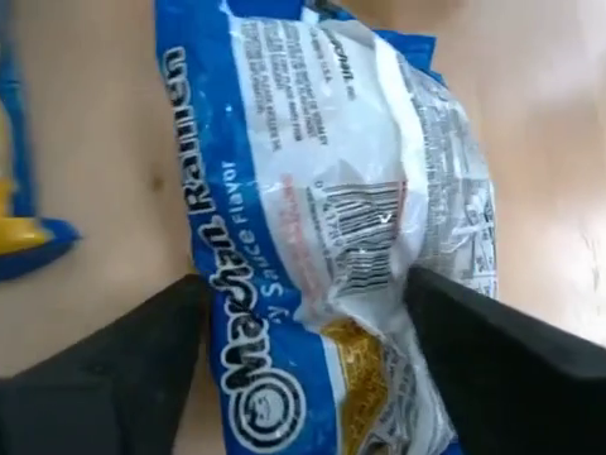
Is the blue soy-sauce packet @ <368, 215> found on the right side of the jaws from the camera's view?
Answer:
yes
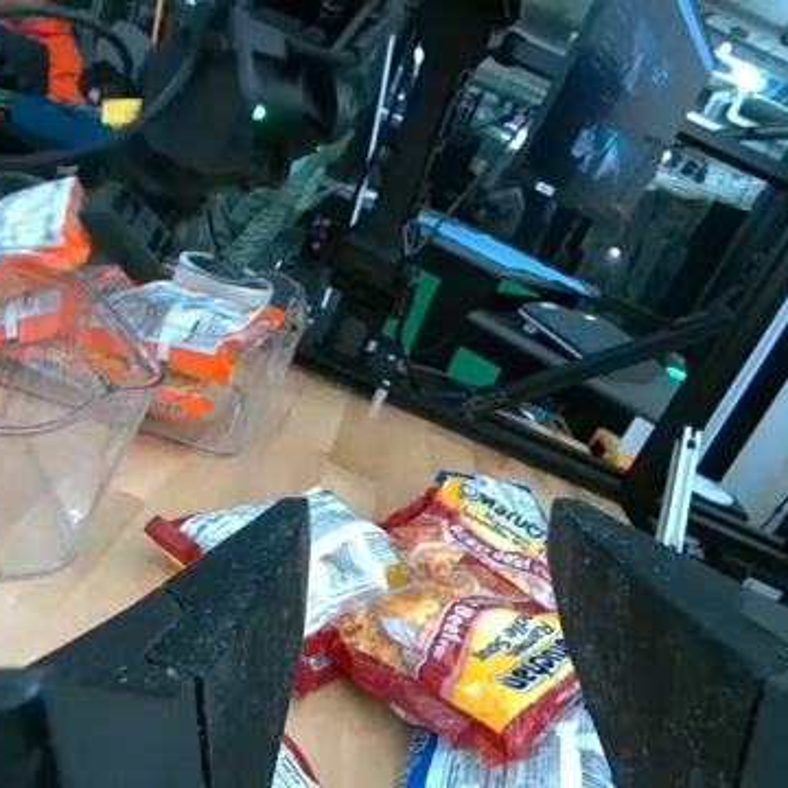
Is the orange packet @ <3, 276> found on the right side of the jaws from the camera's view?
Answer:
no
